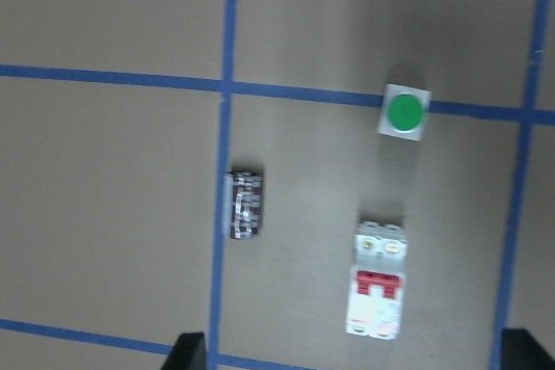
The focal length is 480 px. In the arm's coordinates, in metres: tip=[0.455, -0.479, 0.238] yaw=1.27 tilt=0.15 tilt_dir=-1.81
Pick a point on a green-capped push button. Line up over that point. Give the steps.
Green-capped push button: at (404, 111)
Spot straight below the gripper: (371, 206)
Gap right in the image ≈ 0.025 m
Gap up in the image ≈ 0.076 m
Image right, in the arm's axes = (cos(yaw), sin(yaw)) = (cos(1.27), sin(1.27)) = (0.296, 0.955)
Image up, in the arm's axes = (-sin(yaw), cos(yaw)) = (-0.955, 0.296)
Move = gap right * image right + gap up * image up = 0.025 * (0.296, 0.955) + 0.076 * (-0.955, 0.296) = (-0.065, 0.046) m
Target = tip + move = (0.455, -0.479) + (-0.065, 0.046) = (0.390, -0.433) m
Distance to move = sqrt((-0.065)^2 + 0.046^2) = 0.080 m
Lined up before moving (within 0.02 m)? 0.080 >= 0.02, so no
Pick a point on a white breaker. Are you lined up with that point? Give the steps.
White breaker: at (376, 272)
Spot straight below the gripper: (371, 206)
Gap right in the image ≈ 0.005 m
Gap up in the image ≈ -0.041 m
Image right, in the arm's axes = (cos(yaw), sin(yaw)) = (cos(1.27), sin(1.27)) = (0.296, 0.955)
Image up, in the arm's axes = (-sin(yaw), cos(yaw)) = (-0.955, 0.296)
Move = gap right * image right + gap up * image up = 0.005 * (0.296, 0.955) + (-0.041) * (-0.955, 0.296) = (0.041, -0.007) m
Target = tip + move = (0.455, -0.479) + (0.041, -0.007) = (0.496, -0.486) m
Distance to move = sqrt(0.041^2 + (-0.007)^2) = 0.042 m
Lined up (within 0.02 m)? 0.042 >= 0.02, so no
